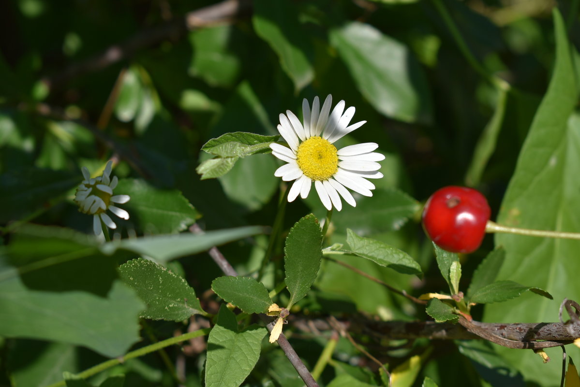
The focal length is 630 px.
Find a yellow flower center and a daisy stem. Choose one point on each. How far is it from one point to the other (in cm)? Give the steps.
Yellow flower center: at (317, 159), depth ≈ 11.2 cm
Daisy stem: at (274, 232), depth ≈ 11.2 cm
Difference in the image plane ≈ 1.5 cm
Depth difference = 11.2 - 11.2 = 0.0 cm
Total distance = √(difference in the image plane² + depth difference²) = √(1.5² + 0.0²) = 1.5 cm
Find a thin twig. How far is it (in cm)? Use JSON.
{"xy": [378, 281], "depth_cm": 12.3}
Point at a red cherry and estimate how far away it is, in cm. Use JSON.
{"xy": [456, 218], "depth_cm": 12.4}
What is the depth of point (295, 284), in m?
0.10
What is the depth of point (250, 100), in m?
0.17
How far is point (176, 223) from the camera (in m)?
0.12
